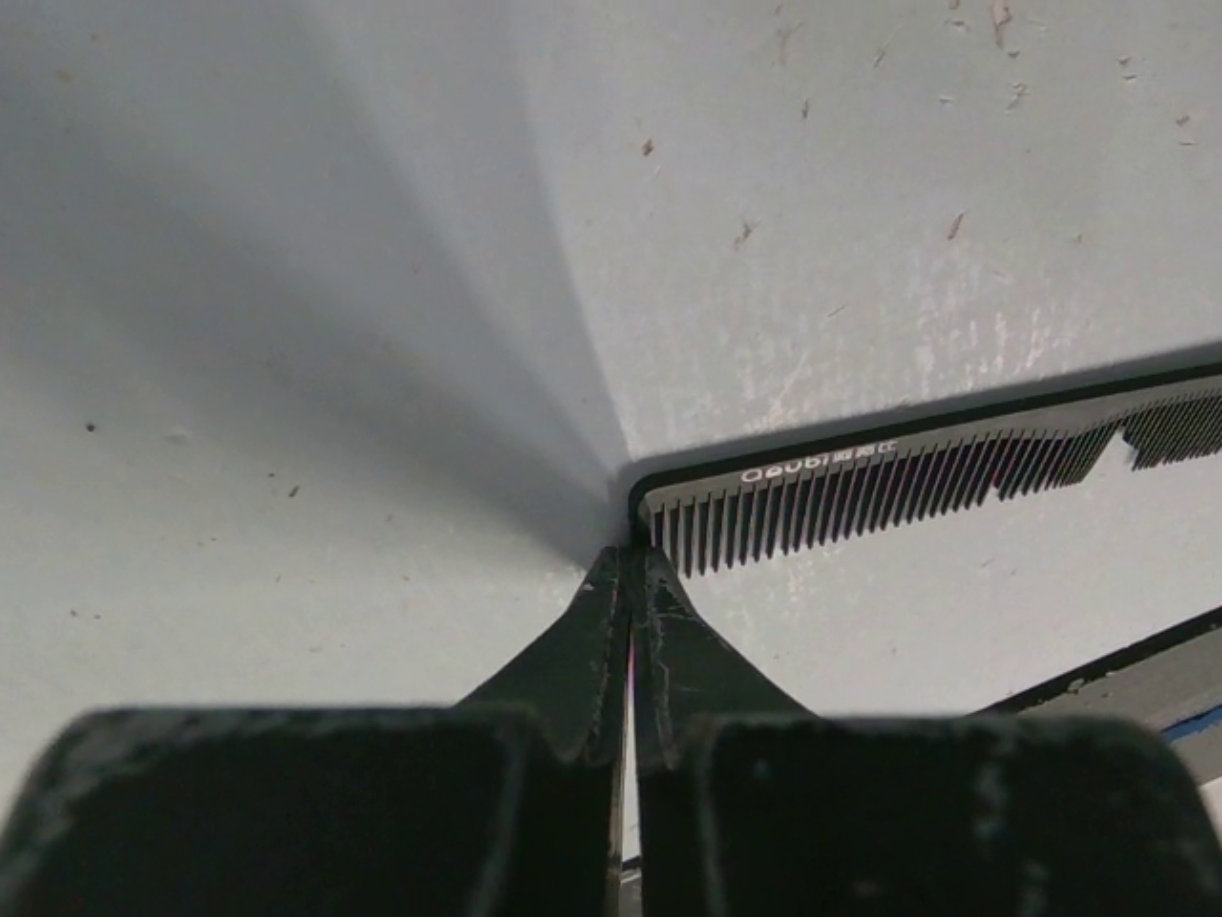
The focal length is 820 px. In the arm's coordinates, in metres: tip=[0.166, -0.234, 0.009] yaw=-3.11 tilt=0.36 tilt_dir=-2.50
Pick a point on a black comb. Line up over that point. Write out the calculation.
Black comb: at (734, 511)
Spot straight below the gripper: (628, 555)
Gap right in the picture ≈ 0.020 m
Gap up in the picture ≈ 0.006 m
Picture right, in the arm's axes = (cos(yaw), sin(yaw)) = (cos(-3.11), sin(-3.11)) = (-1.000, -0.032)
Picture up, in the arm's axes = (-sin(yaw), cos(yaw)) = (0.032, -1.000)
Move = gap right × picture right + gap up × picture up = 0.020 × (-1.000, -0.032) + 0.006 × (0.032, -1.000) = (-0.020, -0.007) m
Goal = tip + move = (0.166, -0.234) + (-0.020, -0.007) = (0.146, -0.241) m
Distance to move = √((-0.020)² + (-0.007)²) = 0.021 m
Lined up already (within 0.02 m)? 0.021 ≥ 0.02, so no
